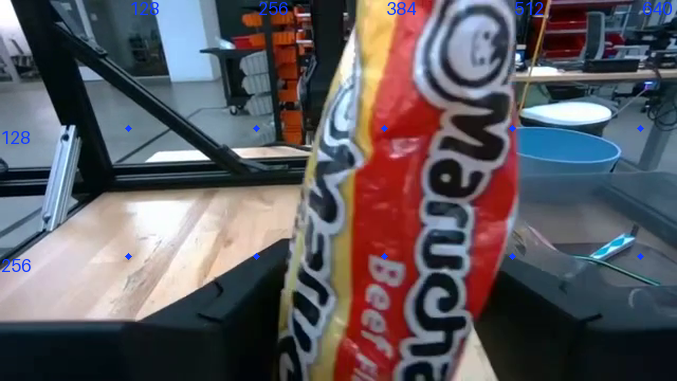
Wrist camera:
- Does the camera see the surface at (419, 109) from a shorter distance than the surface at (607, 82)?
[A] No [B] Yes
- B
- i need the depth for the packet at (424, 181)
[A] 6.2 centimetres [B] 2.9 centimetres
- A
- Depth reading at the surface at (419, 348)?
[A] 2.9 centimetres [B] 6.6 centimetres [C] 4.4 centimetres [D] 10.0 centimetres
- B
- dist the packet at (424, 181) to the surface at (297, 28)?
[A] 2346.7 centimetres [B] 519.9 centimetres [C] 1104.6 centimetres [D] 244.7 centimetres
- D
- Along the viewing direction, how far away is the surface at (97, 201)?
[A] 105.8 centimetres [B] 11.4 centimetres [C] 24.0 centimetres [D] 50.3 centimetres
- D
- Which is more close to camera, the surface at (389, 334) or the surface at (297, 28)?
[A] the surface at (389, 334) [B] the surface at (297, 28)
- A
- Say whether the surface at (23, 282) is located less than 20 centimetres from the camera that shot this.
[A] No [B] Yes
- A
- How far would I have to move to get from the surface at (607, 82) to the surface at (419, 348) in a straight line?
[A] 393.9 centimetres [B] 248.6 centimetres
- B
